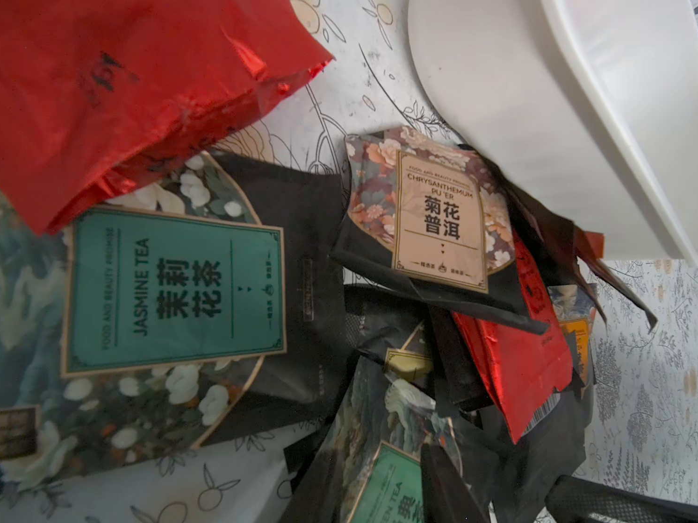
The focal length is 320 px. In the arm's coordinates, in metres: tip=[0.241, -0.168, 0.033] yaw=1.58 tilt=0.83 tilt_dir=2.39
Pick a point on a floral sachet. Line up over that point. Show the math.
Floral sachet: pixel (440, 218)
Where the gripper would land: (354, 447)
Gap right in the picture ≈ 0.027 m
Gap up in the picture ≈ 0.074 m
Picture right, in the arm's axes = (cos(yaw), sin(yaw)) = (cos(1.58), sin(1.58)) = (-0.009, 1.000)
Picture up, in the arm's axes = (-sin(yaw), cos(yaw)) = (-1.000, -0.009)
Move = gap right * picture right + gap up * picture up = 0.027 * (-0.009, 1.000) + 0.074 * (-1.000, -0.009) = (-0.074, 0.026) m
New position = tip + move = (0.241, -0.168) + (-0.074, 0.026) = (0.167, -0.142) m
Distance to move = sqrt((-0.074)^2 + 0.026^2) = 0.078 m
Lined up before moving (within 0.02 m)? 0.078 >= 0.02, so no
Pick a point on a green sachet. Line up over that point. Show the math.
Green sachet: pixel (384, 505)
Where the gripper would land: (354, 447)
Gap right in the picture ≈ 0.011 m
Gap up in the picture ≈ -0.019 m
Picture right, in the arm's axes = (cos(yaw), sin(yaw)) = (cos(1.58), sin(1.58)) = (-0.009, 1.000)
Picture up, in the arm's axes = (-sin(yaw), cos(yaw)) = (-1.000, -0.009)
Move = gap right * picture right + gap up * picture up = 0.011 * (-0.009, 1.000) + (-0.019) * (-1.000, -0.009) = (0.019, 0.011) m
New position = tip + move = (0.241, -0.168) + (0.019, 0.011) = (0.260, -0.157) m
Distance to move = sqrt(0.019^2 + 0.011^2) = 0.022 m
Lined up before moving (within 0.02 m)? 0.022 >= 0.02, so no
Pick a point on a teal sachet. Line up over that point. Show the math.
Teal sachet: pixel (176, 290)
Where the gripper would land: (354, 447)
Gap right in the picture ≈ -0.052 m
Gap up in the picture ≈ 0.047 m
Picture right, in the arm's axes = (cos(yaw), sin(yaw)) = (cos(1.58), sin(1.58)) = (-0.009, 1.000)
Picture up, in the arm's axes = (-sin(yaw), cos(yaw)) = (-1.000, -0.009)
Move = gap right * picture right + gap up * picture up = -0.052 * (-0.009, 1.000) + 0.047 * (-1.000, -0.009) = (-0.047, -0.052) m
New position = tip + move = (0.241, -0.168) + (-0.047, -0.052) = (0.194, -0.220) m
Distance to move = sqrt((-0.047)^2 + (-0.052)^2) = 0.070 m
Lined up before moving (within 0.02 m)? 0.070 >= 0.02, so no
